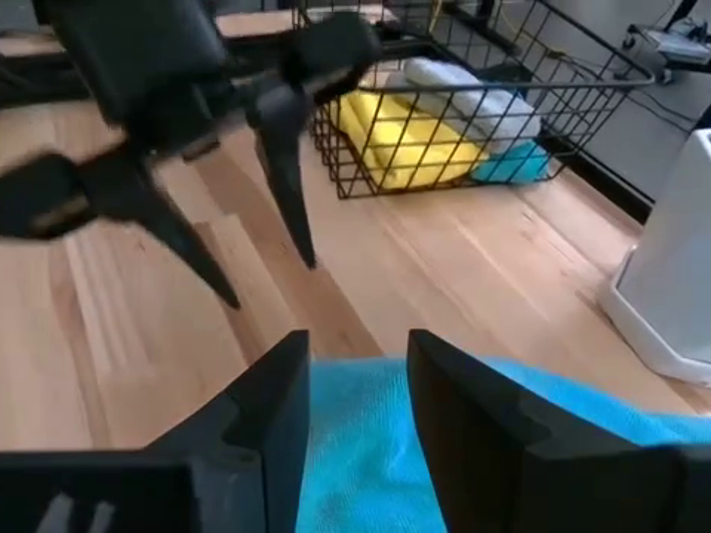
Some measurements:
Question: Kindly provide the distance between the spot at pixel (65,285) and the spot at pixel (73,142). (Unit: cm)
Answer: 17.8 cm

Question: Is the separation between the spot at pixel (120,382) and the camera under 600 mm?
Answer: Yes

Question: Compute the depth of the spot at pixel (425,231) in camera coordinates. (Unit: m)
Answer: 0.431 m

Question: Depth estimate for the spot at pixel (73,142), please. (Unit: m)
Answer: 0.431 m

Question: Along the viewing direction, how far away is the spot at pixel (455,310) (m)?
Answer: 0.376 m

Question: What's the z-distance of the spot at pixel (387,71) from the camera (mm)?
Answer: 640 mm

